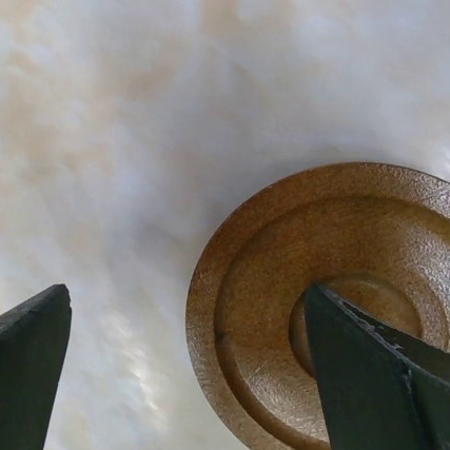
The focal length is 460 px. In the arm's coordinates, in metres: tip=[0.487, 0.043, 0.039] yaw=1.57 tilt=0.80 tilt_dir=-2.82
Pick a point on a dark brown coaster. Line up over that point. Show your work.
Dark brown coaster: pixel (368, 228)
Spot straight below the gripper: (197, 286)
Offset right in the picture ≈ 0.055 m
Offset up in the picture ≈ 0.023 m
Picture right, in the arm's axes = (cos(yaw), sin(yaw)) = (cos(1.57), sin(1.57)) = (0.001, 1.000)
Picture up, in the arm's axes = (-sin(yaw), cos(yaw)) = (-1.000, 0.001)
Move = offset right · picture right + offset up · picture up = 0.055 · (0.001, 1.000) + 0.023 · (-1.000, 0.001) = (-0.023, 0.055) m
Target = tip + move = (0.487, 0.043) + (-0.023, 0.055) = (0.464, 0.098) m
Length of the move = √((-0.023)² + 0.055²) = 0.060 m
Already lined up (within 0.02 m)? 0.060 ≥ 0.02, so no
